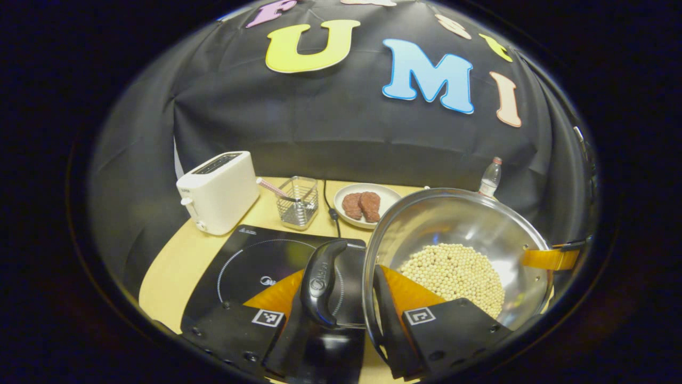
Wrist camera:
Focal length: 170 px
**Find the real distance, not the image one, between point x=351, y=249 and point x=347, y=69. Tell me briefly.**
Approximately 58.7 cm.

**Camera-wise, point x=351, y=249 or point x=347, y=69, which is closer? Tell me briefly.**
Point x=351, y=249.

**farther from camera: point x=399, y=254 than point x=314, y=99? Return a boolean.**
False

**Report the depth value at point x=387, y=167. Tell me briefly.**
Roughly 60.5 cm.

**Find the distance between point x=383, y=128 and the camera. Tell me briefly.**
Close to 52.6 cm.

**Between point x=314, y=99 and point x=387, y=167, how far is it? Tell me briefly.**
Best guess: 37.7 cm.

